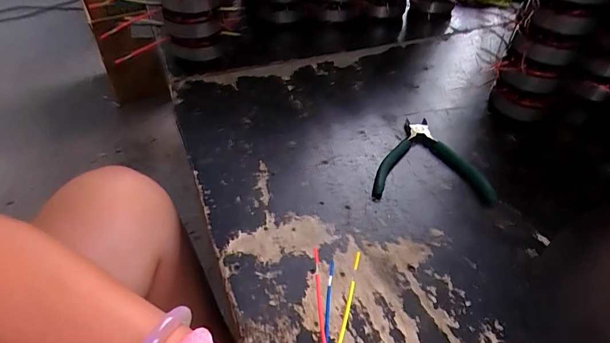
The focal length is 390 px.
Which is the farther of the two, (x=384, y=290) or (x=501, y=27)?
(x=501, y=27)

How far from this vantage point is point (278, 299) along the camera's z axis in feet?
1.104

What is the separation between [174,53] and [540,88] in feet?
1.733

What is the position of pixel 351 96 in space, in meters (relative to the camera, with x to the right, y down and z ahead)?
(0.067, -0.108, 0.559)

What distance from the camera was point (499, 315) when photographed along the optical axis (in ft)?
1.112

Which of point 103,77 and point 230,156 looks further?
point 103,77

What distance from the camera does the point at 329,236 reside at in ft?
1.268

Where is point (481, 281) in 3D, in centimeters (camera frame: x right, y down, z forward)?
(16.5, 10.2, 36.2)

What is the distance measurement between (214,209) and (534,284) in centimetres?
31.5

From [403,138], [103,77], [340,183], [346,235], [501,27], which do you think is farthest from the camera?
[103,77]

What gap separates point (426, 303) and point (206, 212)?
0.230m

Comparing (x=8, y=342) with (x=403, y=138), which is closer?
(x=8, y=342)

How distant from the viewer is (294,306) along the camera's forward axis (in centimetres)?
33.2

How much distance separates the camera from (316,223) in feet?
1.308

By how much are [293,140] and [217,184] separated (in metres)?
0.117

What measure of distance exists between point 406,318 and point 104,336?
0.230 metres

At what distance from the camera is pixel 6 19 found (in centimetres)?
210.9

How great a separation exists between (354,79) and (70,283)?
0.463 metres

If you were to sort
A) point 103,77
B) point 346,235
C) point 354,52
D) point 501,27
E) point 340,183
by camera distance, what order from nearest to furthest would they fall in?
point 346,235 → point 340,183 → point 354,52 → point 501,27 → point 103,77

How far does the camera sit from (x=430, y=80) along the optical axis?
0.602m

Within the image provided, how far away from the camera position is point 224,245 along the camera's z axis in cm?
37.0

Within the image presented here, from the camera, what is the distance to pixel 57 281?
0.249m

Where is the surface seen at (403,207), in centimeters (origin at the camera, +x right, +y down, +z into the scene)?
(10.8, 3.9, 42.5)
